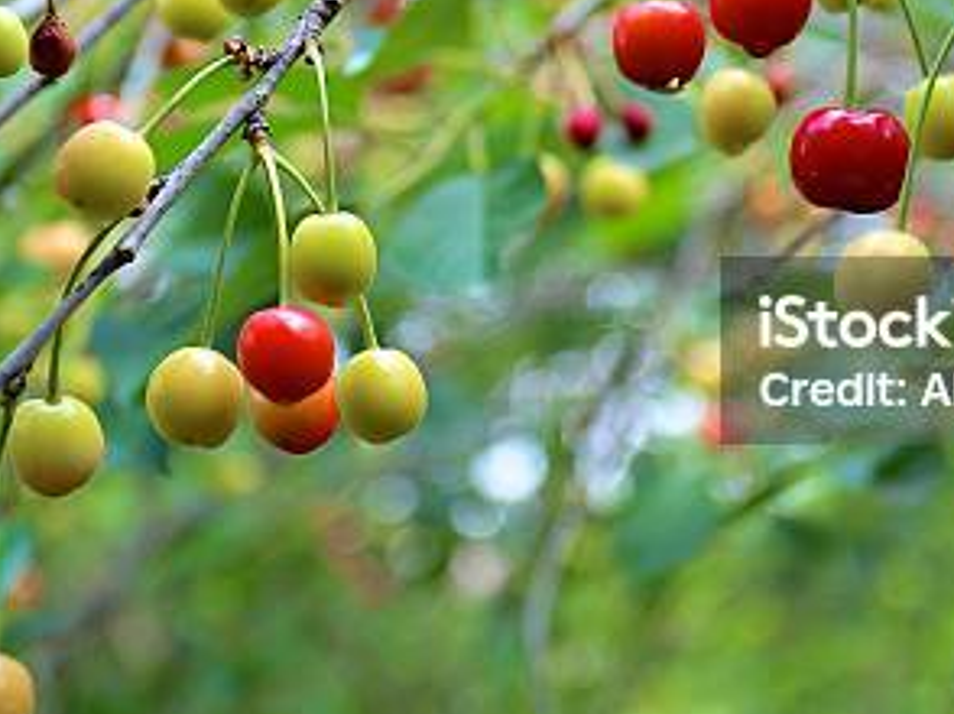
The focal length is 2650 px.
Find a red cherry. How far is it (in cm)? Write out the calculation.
Position in the image: (851, 157)
Edge pixels: (793, 154), (906, 163)
Apparent size = √((906 − 793)² + (163 − 154)²) = 113 px
Physical size ≈ 1.6 cm
Depth = focal length × physical size ÷ apparent size = 2650 × 1.6 ÷ 113 = 37.5 cm
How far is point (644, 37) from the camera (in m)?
0.41
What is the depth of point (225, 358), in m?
0.39
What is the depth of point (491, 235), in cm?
51.1
